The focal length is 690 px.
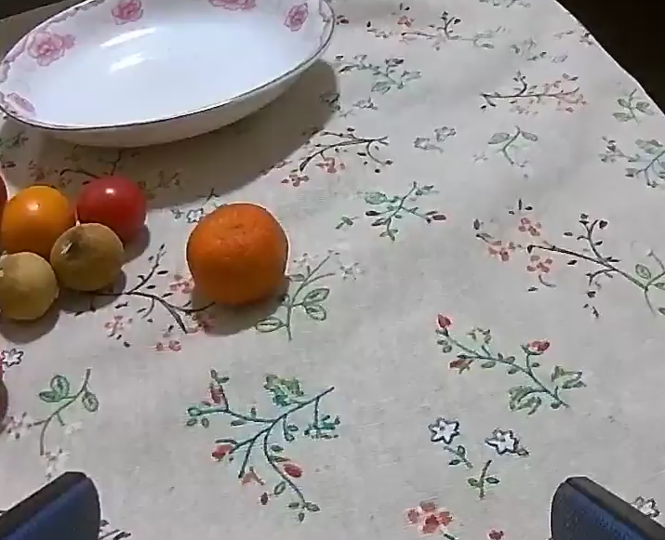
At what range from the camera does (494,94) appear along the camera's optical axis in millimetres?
350

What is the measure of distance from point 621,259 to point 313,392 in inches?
5.23

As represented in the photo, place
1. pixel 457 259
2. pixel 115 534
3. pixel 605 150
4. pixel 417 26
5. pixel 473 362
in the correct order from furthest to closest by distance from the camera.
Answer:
pixel 417 26
pixel 605 150
pixel 457 259
pixel 473 362
pixel 115 534

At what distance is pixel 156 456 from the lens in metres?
0.203

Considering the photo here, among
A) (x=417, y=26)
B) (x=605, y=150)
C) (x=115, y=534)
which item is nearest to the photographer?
(x=115, y=534)

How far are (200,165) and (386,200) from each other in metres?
0.090

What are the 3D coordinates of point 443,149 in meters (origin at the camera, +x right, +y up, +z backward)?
(0.051, 0.056, -0.315)

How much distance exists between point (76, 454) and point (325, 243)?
0.123 m

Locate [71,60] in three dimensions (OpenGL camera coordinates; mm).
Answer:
(-154, 126, -380)

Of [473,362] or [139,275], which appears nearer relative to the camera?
[473,362]

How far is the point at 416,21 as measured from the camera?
0.405m

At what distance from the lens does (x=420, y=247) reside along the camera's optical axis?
0.855ft

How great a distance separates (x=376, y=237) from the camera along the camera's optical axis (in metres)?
0.264

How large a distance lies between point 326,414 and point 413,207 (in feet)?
0.327

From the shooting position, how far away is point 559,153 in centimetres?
30.3

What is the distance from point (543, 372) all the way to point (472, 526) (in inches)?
2.44

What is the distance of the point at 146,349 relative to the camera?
235mm

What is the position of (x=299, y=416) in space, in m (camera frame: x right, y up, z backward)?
(-0.010, -0.046, -0.214)

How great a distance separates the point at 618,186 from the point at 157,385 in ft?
0.694

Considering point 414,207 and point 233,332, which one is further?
point 414,207

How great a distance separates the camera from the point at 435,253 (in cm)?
26.0

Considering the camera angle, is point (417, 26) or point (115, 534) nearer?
point (115, 534)

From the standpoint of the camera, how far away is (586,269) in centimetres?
25.3
